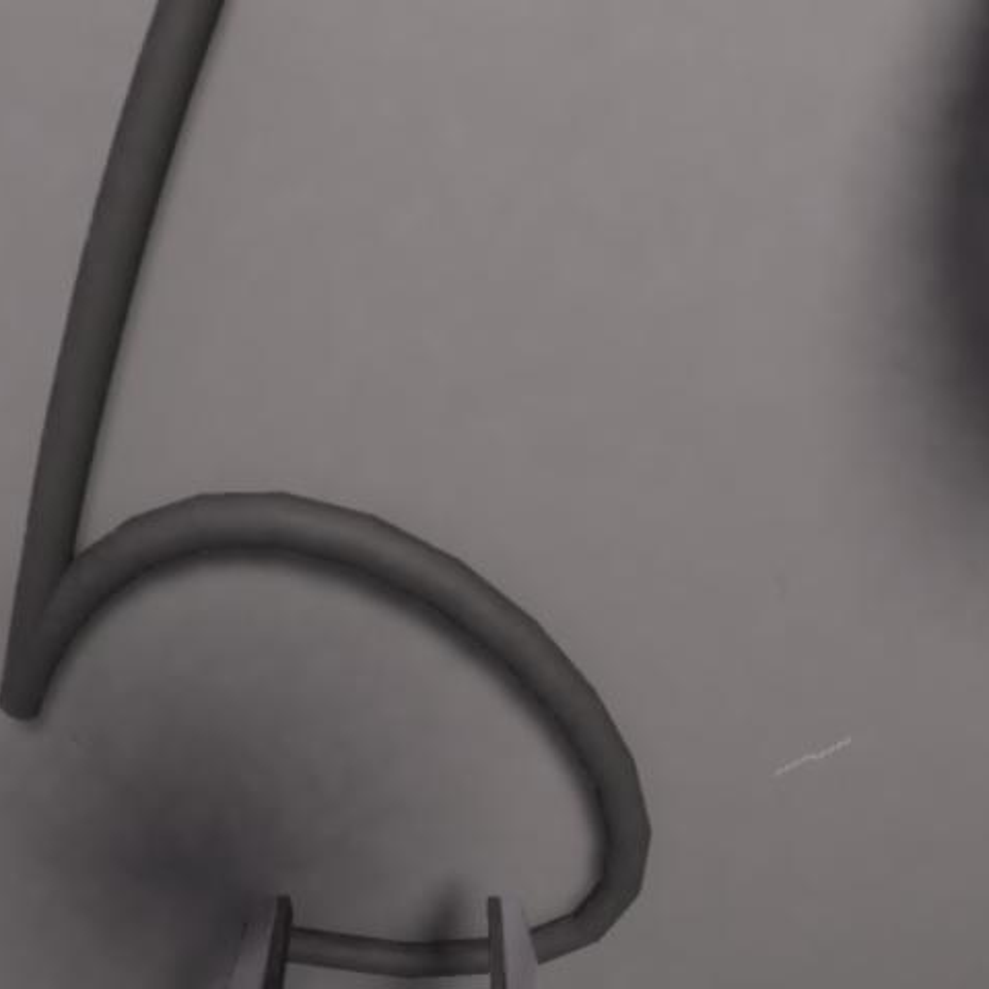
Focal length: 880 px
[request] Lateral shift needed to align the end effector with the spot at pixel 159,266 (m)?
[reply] Left by 0.024 m.
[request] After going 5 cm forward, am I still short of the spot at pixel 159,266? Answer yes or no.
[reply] No.
